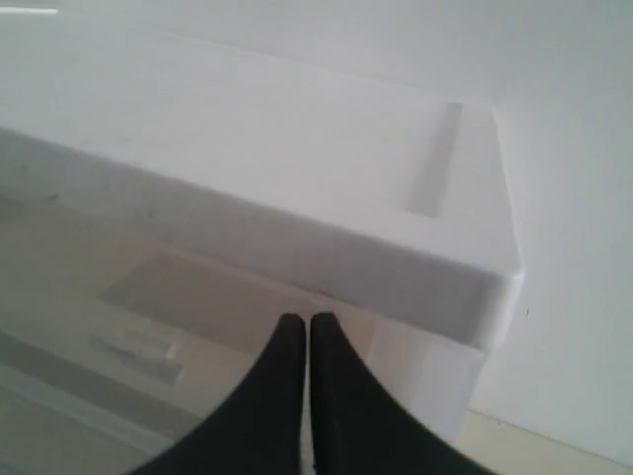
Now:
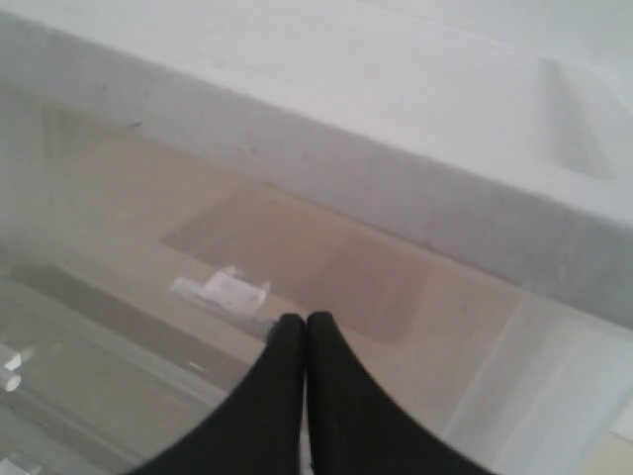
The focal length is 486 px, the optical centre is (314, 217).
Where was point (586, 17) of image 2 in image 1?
[483, 66]
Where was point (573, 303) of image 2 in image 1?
[407, 319]
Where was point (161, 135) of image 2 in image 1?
[75, 205]
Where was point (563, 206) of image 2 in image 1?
[387, 242]
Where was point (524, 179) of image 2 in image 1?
[362, 223]
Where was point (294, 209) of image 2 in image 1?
[191, 259]
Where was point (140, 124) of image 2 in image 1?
[57, 197]
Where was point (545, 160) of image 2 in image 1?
[391, 205]
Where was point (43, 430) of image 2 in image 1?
out of view
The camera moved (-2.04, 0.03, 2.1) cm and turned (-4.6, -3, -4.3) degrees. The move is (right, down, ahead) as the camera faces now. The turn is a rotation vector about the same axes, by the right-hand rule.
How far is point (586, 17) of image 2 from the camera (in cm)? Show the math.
Same point in image 1: (483, 66)
Lens distortion: small
Corrected for the turn = (483, 66) rotated by (4.6, 3, 4.3) degrees = (530, 33)
Shift in x = 530 - 586 = -56 px
Pixels from centre = 530 - 314 = 216 px
Depth = (focal length × move right - pixels from centre × move ahead) / shift = (486 × (-2.04) - 216 × 2.1) / (-56) = (-991.44 - 453.6) / (-56) = -1445.04 / (-56) = 25.8 cm
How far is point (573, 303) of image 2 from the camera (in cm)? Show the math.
Same point in image 1: (407, 319)
Lens distortion: small
Corrected for the turn = (407, 319) rotated by (4.6, 3, 4.3) degrees = (426, 287)
Shift in x = 426 - 573 = -147 px
Pixels from centre = 426 - 314 = 112 px
Depth = (focal length × move right - pixels from centre × move ahead) / shift = (486 × (-2.04) - 112 × 2.1) / (-147) = (-991.44 - 235.2) / (-147) = -1226.64 / (-147) = 8.3 cm
